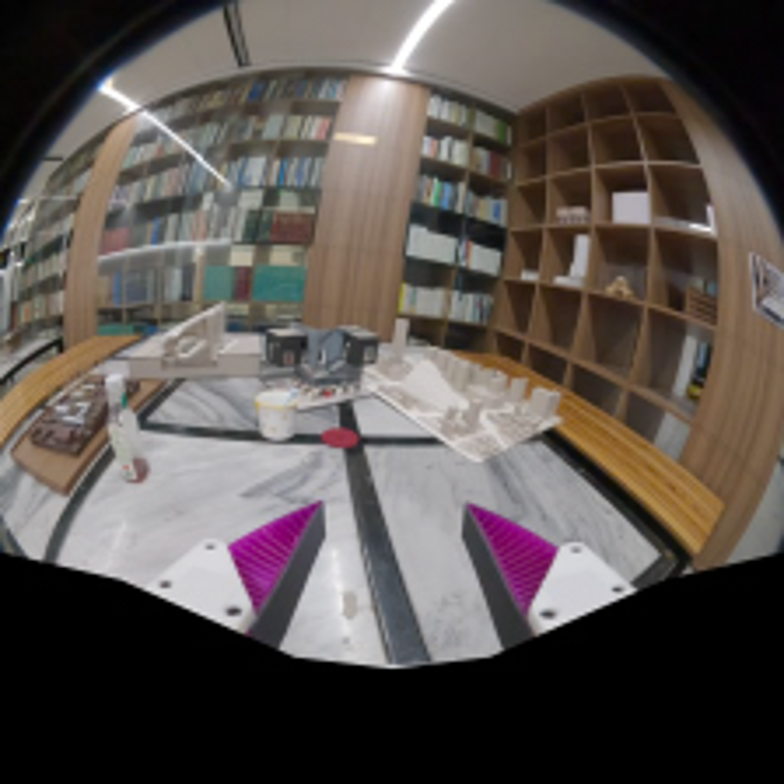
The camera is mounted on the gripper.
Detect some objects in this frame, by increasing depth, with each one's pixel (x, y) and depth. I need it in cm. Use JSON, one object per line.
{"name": "white paper cup", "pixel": [274, 411], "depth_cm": 62.9}
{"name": "red round coaster", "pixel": [337, 439], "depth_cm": 71.4}
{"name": "white architectural model", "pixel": [470, 407], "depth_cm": 82.7}
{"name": "white architectural model", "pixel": [201, 344], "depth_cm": 91.9}

